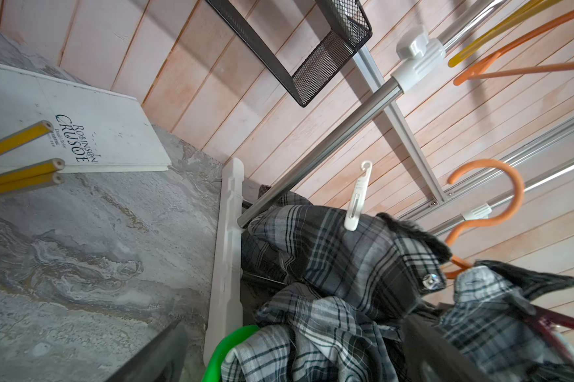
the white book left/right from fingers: 285 mm left
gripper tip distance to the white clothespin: 153 mm
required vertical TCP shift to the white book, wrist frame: 19 mm up
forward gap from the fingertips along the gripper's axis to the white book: 270 mm
